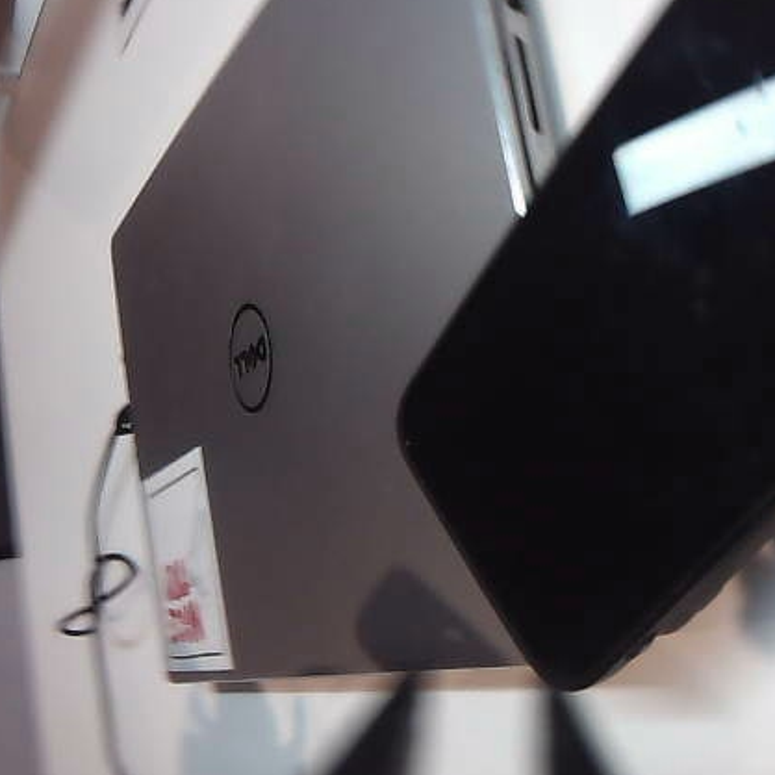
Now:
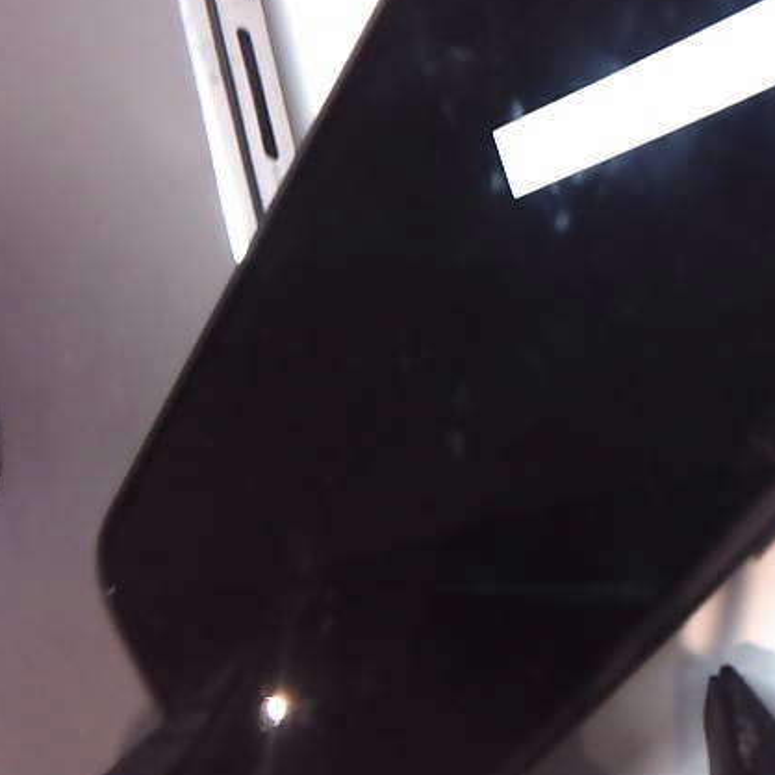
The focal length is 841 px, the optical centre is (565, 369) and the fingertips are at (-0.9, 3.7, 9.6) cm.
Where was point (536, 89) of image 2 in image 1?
[773, 61]
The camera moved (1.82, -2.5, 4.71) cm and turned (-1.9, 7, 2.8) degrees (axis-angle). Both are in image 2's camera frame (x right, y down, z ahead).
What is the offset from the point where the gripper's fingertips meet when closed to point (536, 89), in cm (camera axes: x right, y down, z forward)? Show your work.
In image 1: (773, 61)
Lens distortion: small
Corrected for the turn = (773, 61) rotated by (1.9, -7, -2.8) degrees = (653, 29)
Disparity in x = 653 - 536 = 117 px
Pixels from centre = 653 - 565 = 88 px
Depth = (focal length * move right - pixels from centre * move ahead) / disparity = (841 * 1.82 - 88 * 4.71) / 117 = (1530.62 - 414.48) / 117 = 1116.14 / 117 = 9.5 cm
Right of the camera = (x - centre x) * depth / focal length = (536 - 565) * 9.5 / 841 = -0.3 cm
Down from the camera = (y - centre y) * depth / focal length = (89 - 369) * 9.5 / 841 = -3.2 cm
From the fingertips = (right, down, depth) - fingertips = (-0.3, -3.2, 9.5) - (-0.9, 3.7, 9.6) = (0.6, -6.9, -0.1) cm
Between the fingers? no
